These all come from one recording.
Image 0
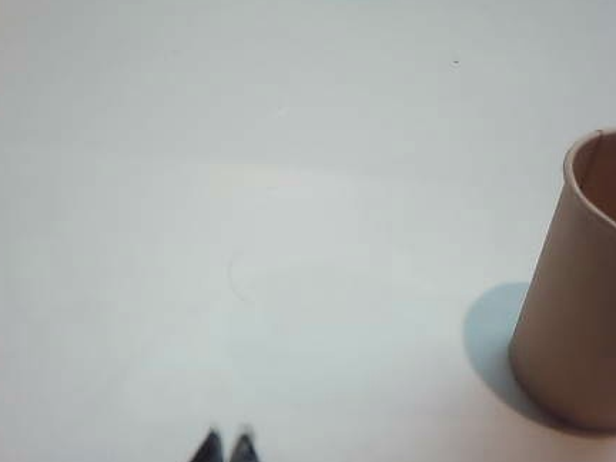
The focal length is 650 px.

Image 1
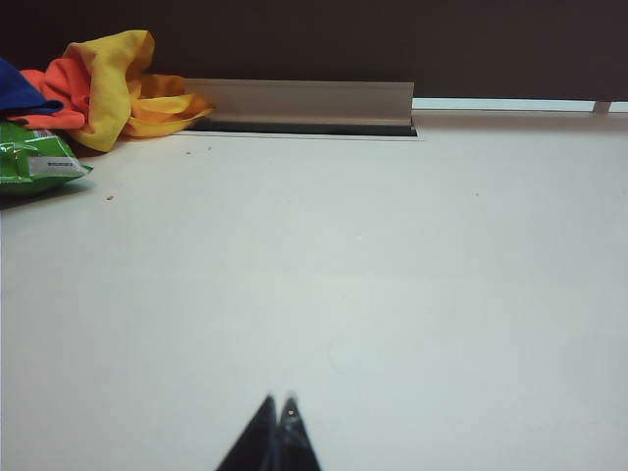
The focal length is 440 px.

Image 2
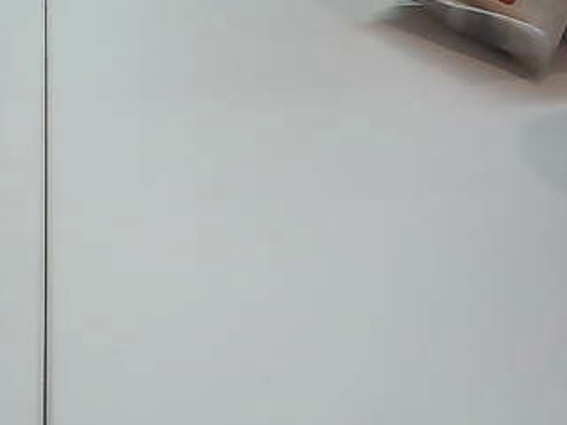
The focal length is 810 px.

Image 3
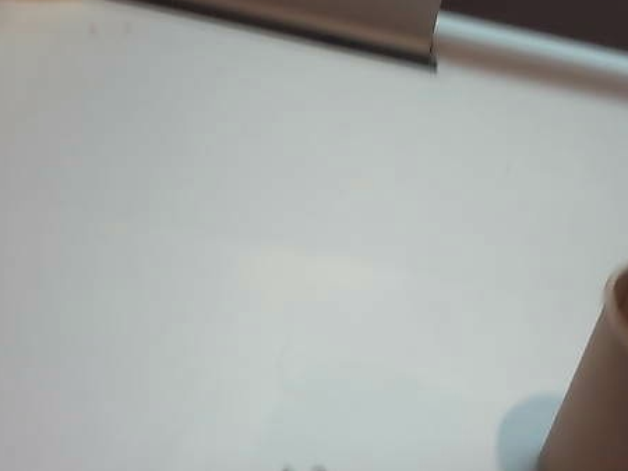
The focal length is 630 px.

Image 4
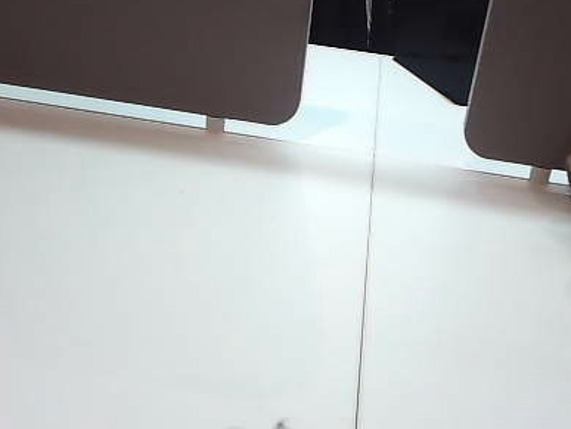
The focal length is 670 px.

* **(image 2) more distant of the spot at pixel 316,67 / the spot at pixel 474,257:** the spot at pixel 316,67
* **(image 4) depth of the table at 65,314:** 17.7 inches
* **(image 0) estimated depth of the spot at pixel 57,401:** 9.0 inches
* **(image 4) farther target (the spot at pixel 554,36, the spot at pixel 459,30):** the spot at pixel 459,30
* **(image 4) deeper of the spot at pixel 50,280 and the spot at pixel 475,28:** the spot at pixel 475,28
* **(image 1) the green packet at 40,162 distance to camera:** 18.4 inches
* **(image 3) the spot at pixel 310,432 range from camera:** 10.4 inches
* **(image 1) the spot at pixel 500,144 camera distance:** 24.3 inches
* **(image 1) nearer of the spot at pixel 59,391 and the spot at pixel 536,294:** the spot at pixel 59,391
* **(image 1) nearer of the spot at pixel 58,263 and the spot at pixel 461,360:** the spot at pixel 461,360
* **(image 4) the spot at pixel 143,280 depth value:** 19.5 inches
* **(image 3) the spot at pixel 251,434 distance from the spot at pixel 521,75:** 21.6 inches
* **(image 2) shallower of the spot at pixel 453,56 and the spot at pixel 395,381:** the spot at pixel 395,381
